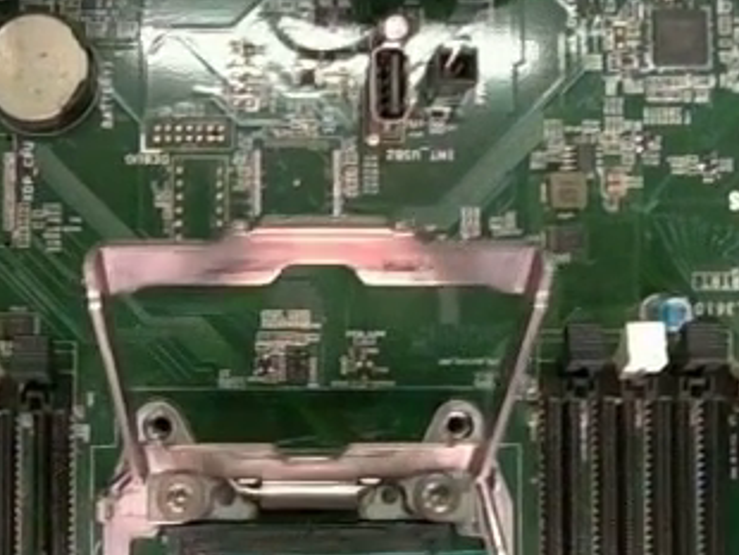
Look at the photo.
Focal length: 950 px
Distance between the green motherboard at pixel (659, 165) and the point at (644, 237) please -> Approximately 1.4 cm.
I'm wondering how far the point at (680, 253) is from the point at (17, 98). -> Somewhere around 12.8 cm.
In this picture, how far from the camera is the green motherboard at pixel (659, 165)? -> 18.5 cm or so.
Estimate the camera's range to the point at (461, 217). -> Roughly 18.1 cm.
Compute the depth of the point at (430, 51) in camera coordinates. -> About 18.3 cm from the camera.
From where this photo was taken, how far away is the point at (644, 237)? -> Around 18.4 cm.
